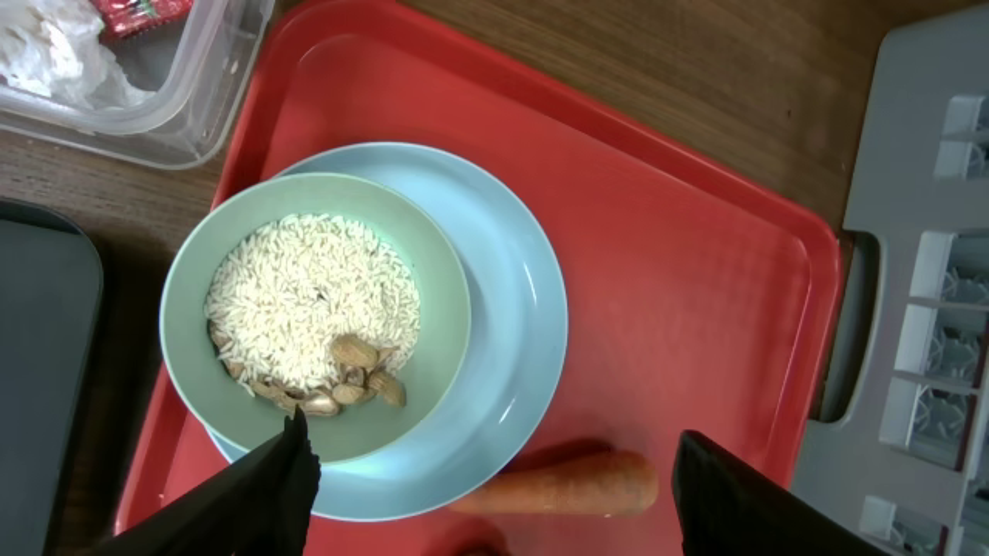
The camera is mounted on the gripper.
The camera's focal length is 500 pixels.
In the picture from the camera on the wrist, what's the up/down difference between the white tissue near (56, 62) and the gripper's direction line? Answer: 64mm up
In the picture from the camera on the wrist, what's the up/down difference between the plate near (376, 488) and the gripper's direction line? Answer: 137mm down
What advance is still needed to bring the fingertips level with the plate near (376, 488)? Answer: 112mm
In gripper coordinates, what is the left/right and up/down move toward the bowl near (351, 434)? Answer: 62mm left, 84mm down
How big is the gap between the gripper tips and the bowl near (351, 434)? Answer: 142mm
